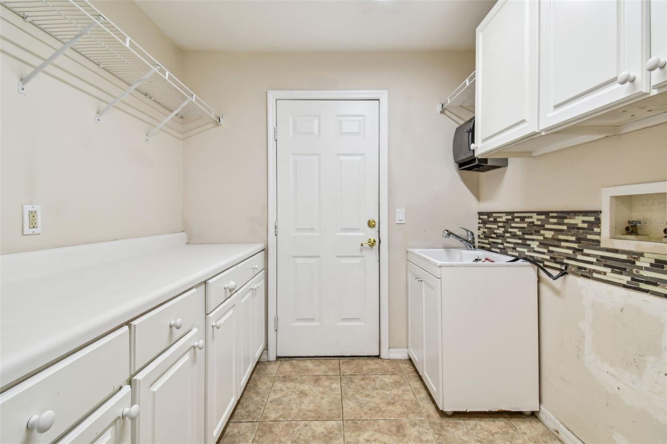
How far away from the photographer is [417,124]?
225 cm

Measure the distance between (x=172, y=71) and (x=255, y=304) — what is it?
1821 mm

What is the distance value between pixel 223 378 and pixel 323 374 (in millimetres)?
875

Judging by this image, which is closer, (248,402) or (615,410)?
(615,410)

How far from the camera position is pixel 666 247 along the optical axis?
99cm

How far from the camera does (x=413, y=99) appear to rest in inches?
88.4

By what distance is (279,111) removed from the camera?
2234mm

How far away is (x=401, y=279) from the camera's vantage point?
88.7 inches

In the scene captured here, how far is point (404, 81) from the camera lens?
2.24 metres

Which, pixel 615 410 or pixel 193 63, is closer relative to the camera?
pixel 615 410

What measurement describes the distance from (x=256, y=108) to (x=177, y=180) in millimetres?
822

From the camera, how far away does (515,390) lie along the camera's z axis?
158 cm

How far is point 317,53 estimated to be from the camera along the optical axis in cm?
223

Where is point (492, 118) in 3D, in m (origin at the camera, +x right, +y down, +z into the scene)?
(0.84, -0.55, 1.50)

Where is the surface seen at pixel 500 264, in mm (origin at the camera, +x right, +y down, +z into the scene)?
(925, 235, 1579)

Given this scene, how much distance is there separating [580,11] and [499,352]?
1567 mm

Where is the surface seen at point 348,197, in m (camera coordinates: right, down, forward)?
(0.12, -0.20, 2.23)

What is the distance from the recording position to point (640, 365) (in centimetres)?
108

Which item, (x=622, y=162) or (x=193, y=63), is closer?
(x=622, y=162)

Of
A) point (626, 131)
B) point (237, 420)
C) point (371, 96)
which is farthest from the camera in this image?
point (371, 96)

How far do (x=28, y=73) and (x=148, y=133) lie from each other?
69 centimetres

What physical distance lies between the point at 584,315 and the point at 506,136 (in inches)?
35.8

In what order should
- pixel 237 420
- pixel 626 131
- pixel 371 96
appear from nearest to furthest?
pixel 626 131
pixel 237 420
pixel 371 96
